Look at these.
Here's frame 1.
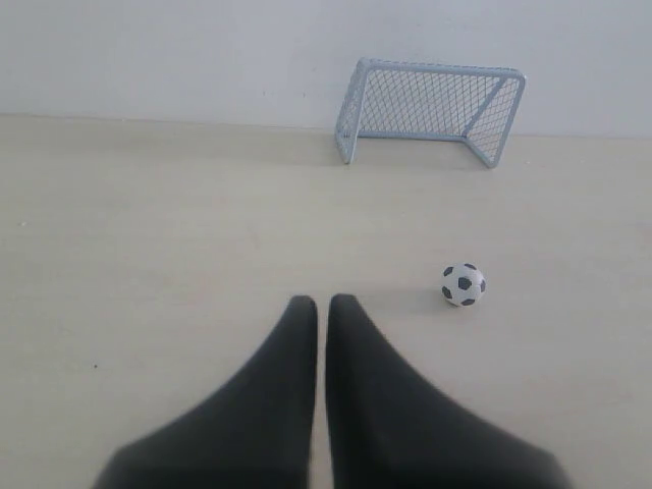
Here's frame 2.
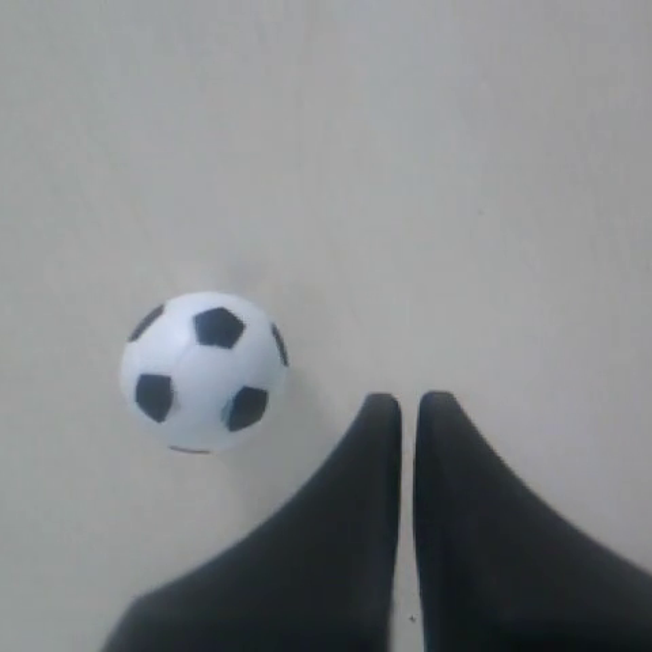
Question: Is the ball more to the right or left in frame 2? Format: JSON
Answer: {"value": "left"}

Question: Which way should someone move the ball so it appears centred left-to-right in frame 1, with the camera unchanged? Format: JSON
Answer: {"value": "left"}

